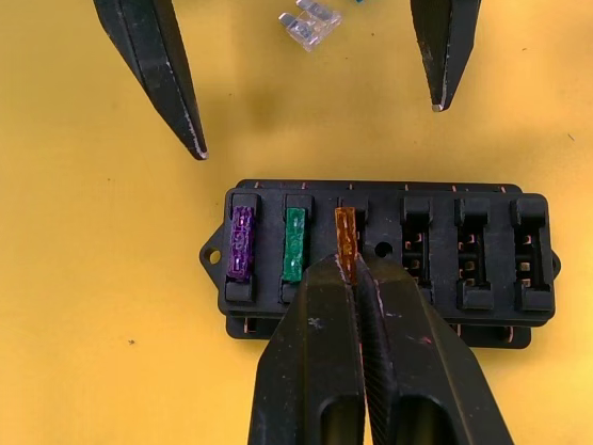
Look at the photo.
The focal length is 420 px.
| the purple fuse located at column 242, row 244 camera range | 0.111 metres. |
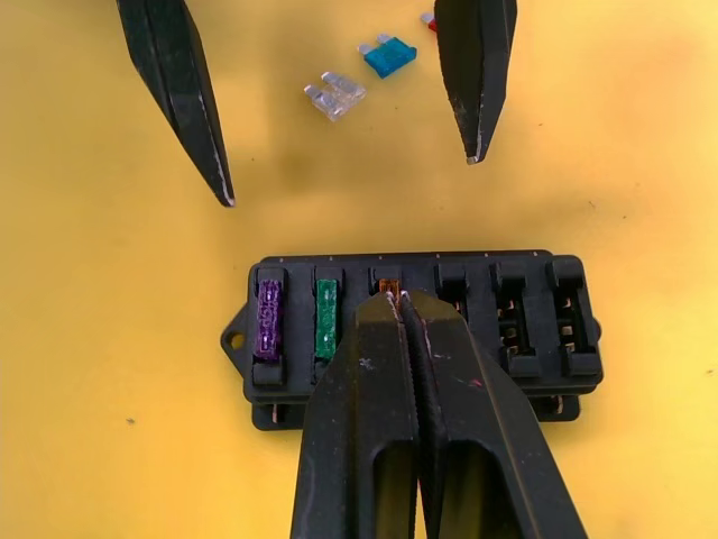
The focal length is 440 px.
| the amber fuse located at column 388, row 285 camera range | 0.110 metres. |
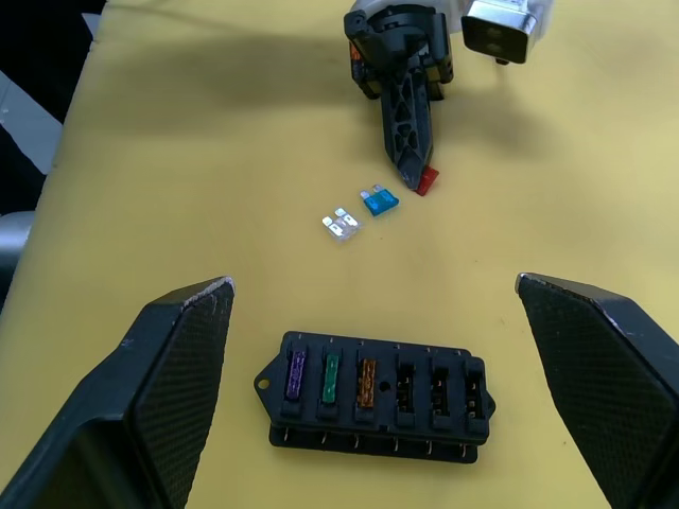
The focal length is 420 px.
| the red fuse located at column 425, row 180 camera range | 0.257 metres. |
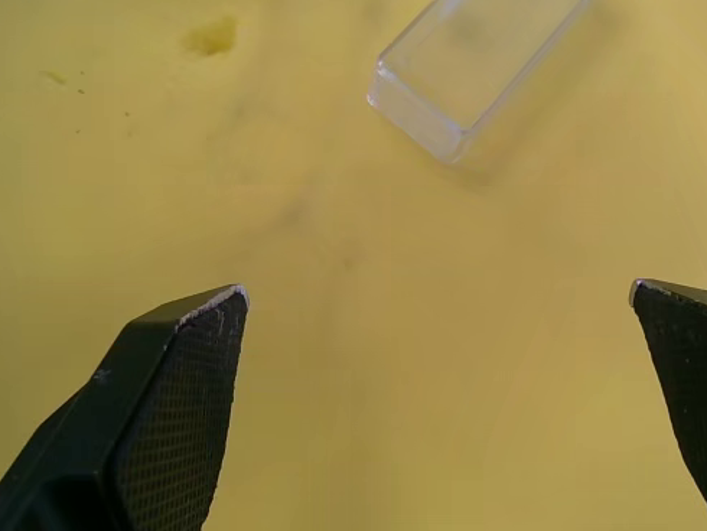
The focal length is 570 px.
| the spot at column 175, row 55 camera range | 0.175 metres. |
